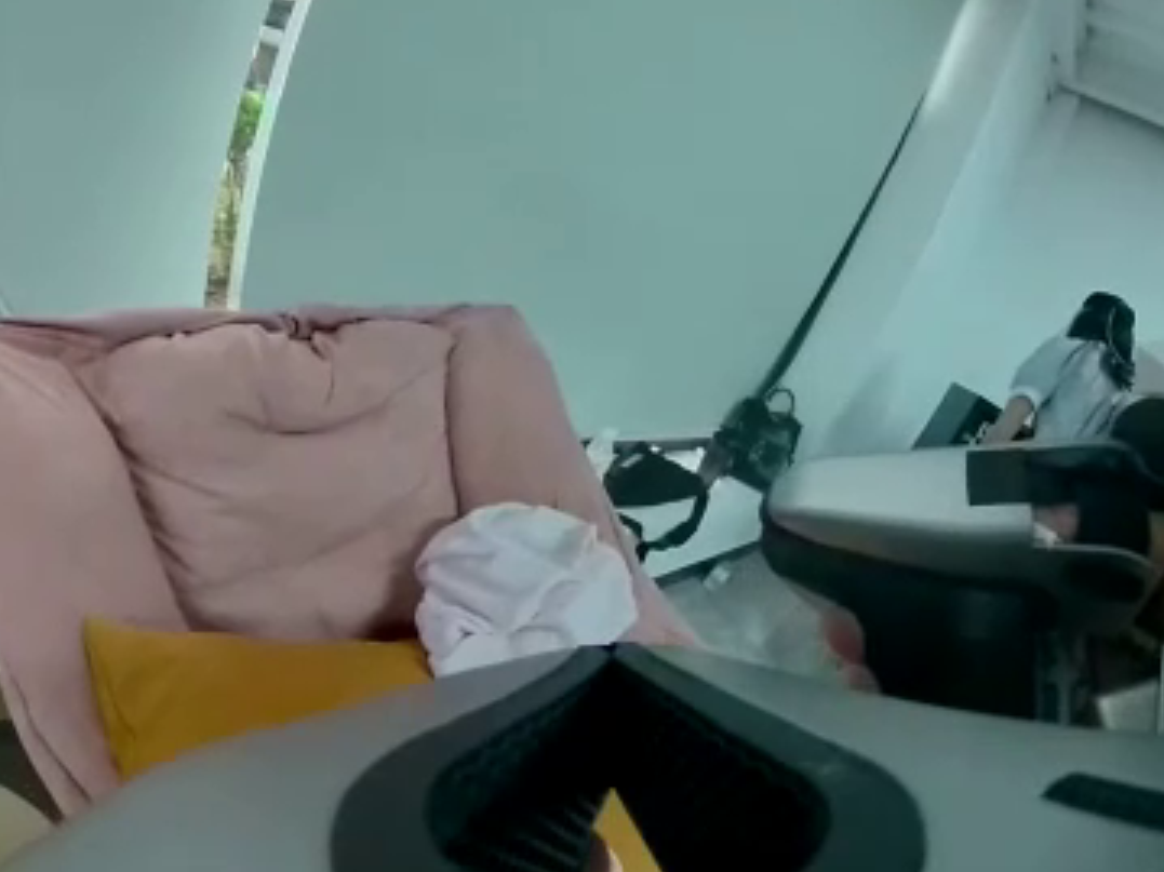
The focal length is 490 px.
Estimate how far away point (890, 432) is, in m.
2.306
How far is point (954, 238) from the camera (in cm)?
156.8
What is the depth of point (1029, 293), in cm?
177.4
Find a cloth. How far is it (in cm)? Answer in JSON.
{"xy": [526, 575], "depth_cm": 48.0}
